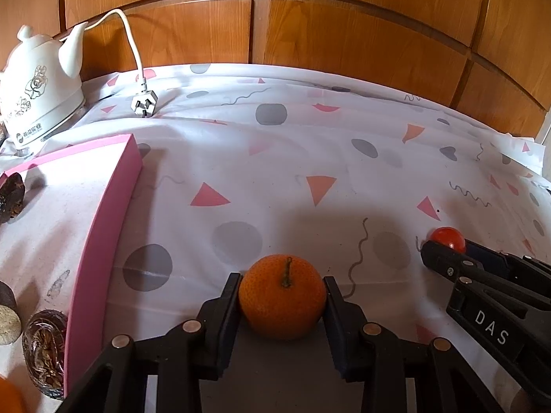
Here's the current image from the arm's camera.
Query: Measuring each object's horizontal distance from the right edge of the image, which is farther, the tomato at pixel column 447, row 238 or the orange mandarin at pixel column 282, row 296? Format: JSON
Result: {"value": "the orange mandarin"}
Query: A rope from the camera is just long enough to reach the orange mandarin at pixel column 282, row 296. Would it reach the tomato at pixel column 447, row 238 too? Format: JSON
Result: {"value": "no"}
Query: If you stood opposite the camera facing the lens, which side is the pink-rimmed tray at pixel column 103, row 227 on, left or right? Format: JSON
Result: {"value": "right"}
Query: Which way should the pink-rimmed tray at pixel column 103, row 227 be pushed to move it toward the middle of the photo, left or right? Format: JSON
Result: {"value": "right"}
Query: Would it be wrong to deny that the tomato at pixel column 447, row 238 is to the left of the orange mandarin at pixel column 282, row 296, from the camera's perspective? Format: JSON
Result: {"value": "no"}
